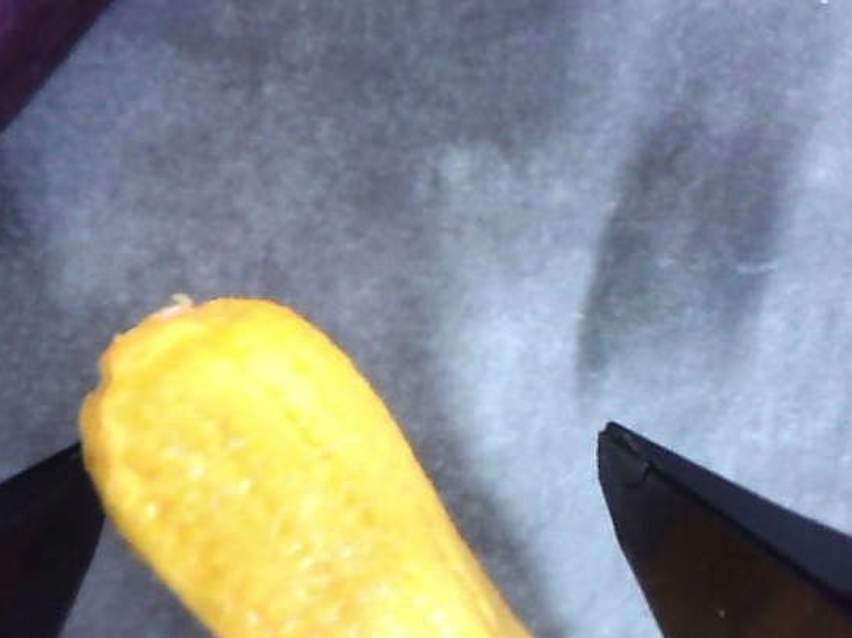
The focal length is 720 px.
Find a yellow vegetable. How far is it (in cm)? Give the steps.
Position in the image: (301, 526)
Edge pixels: (184, 604), (416, 457)
Size in the image = √((416 - 184)² + (604 - 457)²) = 275 px
Physical size ≈ 4.3 cm
Distance = focal length · physical size / size in the image = 720 · 4.3 / 275 = 11.3 cm
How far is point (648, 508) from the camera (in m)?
0.10
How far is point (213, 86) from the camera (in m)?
0.13
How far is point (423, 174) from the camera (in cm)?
14.1
